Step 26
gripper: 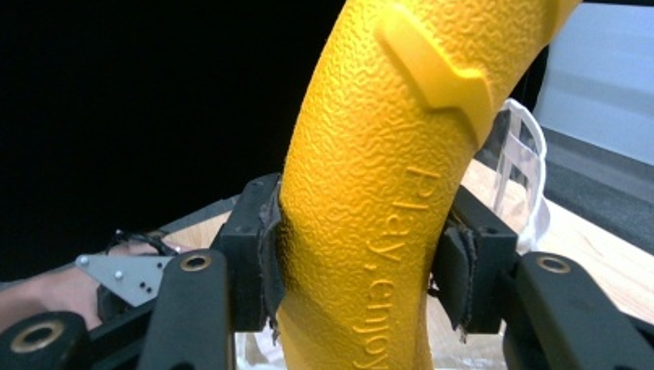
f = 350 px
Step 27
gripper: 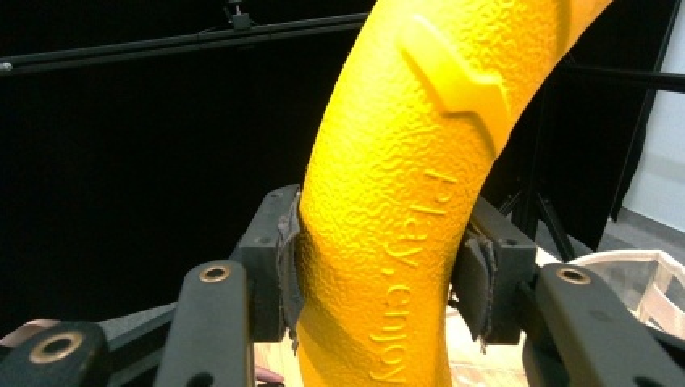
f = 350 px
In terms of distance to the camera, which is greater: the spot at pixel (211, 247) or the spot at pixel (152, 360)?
The spot at pixel (211, 247).
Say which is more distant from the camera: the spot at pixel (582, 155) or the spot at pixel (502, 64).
The spot at pixel (582, 155).
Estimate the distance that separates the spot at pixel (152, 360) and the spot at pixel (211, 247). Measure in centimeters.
Approx. 126 cm.
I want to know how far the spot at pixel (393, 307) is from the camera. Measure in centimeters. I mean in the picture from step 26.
Approx. 8 cm.
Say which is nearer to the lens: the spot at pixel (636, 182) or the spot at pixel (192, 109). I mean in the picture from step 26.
The spot at pixel (192, 109).
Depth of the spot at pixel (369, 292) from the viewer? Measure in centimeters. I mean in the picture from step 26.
Approx. 8 cm.
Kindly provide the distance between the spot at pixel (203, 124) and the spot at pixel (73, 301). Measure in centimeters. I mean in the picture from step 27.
Approx. 80 cm.
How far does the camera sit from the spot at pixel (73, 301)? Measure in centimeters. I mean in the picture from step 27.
Approx. 121 cm.
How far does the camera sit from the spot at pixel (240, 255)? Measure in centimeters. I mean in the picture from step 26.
Approx. 7 cm.
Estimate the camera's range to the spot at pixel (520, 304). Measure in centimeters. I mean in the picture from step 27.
Approx. 7 cm.
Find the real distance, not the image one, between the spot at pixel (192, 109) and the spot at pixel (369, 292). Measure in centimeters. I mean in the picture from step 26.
Approx. 117 cm.
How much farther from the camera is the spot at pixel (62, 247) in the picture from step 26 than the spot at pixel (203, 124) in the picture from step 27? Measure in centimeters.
19 cm.
